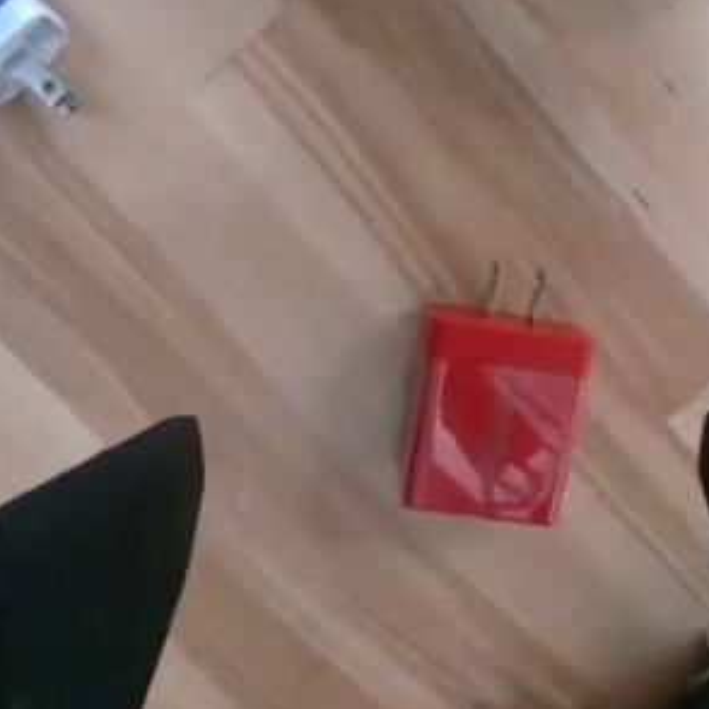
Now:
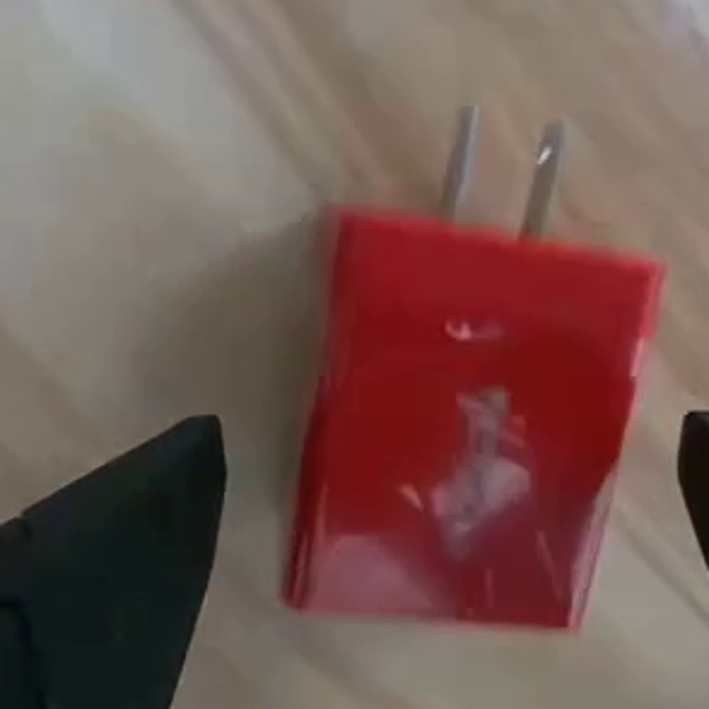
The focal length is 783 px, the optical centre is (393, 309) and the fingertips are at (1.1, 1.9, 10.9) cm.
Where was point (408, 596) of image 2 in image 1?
[466, 506]
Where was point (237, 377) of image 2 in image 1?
[377, 398]
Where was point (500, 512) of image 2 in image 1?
[515, 466]
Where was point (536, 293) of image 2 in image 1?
[528, 357]
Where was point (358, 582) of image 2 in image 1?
[444, 493]
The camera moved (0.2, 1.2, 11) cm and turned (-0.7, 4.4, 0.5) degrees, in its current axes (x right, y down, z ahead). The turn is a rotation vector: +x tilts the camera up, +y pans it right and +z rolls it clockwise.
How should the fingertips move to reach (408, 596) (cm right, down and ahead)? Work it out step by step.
In image 1: (466, 506)
Lens distortion: small
Corrected for the turn = (466, 506) rotated by (0.7, -4.4, -0.5) degrees = (407, 495)
Parallax in y = 495 - 596 = -101 px
Pixels from centre = 495 - 309 = 186 px
Depth = (focal length · move down - pixels from centre · move ahead) / parallax = (783 · 1.2 - 186 · 11) / (-101) = (939.6 - 2046) / (-101) = -1106.4 / (-101) = 11.0 cm
Right of the camera = (x - centre x) · depth / focal length = (408 - 393) · 11.0 / 783 = 0.2 cm
Down from the camera = (y - centre y) · depth / focal length = (596 - 309) · 11.0 / 783 = 4.0 cm
Offset = (right, down, depth) - fingertips = (0.2, 4.0, 11.0) - (1.1, 1.9, 10.9) = (-0.9, 2.1, 0.1) cm
Between the fingers? no
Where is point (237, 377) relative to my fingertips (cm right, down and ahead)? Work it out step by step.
In image 1: (377, 398)
Lens distortion: small
Corrected for the turn = (377, 398) rotated by (0.7, -4.4, -0.5) degrees = (317, 389)
Parallax in x = 317 - 237 = 80 px
Pixels from centre = 317 - 393 = -76 px
Depth = (focal length · move right - pixels from centre · move ahead) / parallax = (783 · 0.2 - (-76) · 11) / 80 = (156.6 - (-836)) / 80 = 992.6 / 80 = 12.4 cm
Right of the camera = (x - centre x) · depth / focal length = (237 - 393) · 12.4 / 783 = -2.5 cm
Down from the camera = (y - centre y) · depth / focal length = (377 - 309) · 12.4 / 783 = 1.1 cm
Offset = (right, down, depth) - fingertips = (-2.5, 1.1, 12.4) - (1.1, 1.9, 10.9) = (-3.6, -0.8, 1.5) cm
Between the fingers? no
